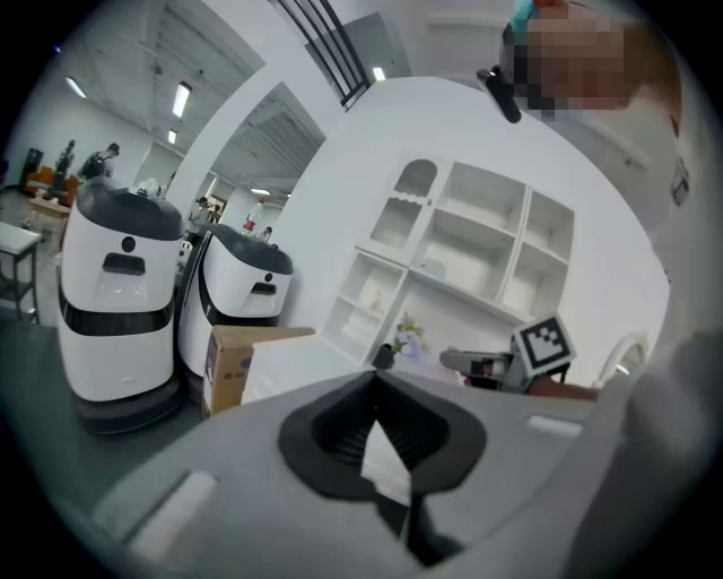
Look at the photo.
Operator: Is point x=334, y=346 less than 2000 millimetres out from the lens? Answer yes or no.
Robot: yes
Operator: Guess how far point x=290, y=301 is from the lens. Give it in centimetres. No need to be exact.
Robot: 130 centimetres
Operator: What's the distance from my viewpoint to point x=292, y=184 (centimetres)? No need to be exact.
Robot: 377 centimetres
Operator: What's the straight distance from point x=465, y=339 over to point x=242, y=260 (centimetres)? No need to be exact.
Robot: 125 centimetres
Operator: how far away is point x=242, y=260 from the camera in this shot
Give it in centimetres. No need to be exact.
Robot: 76 centimetres
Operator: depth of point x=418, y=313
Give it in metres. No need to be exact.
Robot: 0.95 metres
